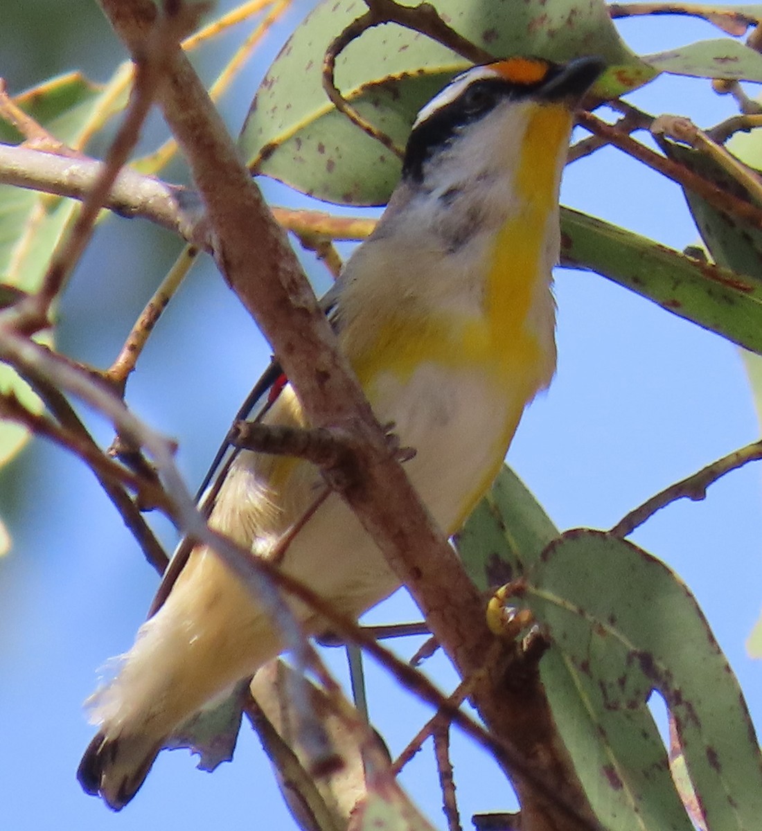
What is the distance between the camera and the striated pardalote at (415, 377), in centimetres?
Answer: about 20.5 centimetres
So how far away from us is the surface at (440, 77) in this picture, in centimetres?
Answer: about 22.0 centimetres
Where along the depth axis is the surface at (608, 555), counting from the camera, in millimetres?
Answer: about 181 millimetres
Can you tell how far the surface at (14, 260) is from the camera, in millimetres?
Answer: about 226 millimetres
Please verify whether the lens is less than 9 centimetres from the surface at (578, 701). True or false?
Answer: false
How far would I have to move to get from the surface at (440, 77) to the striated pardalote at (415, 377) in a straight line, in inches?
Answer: about 1.5 inches
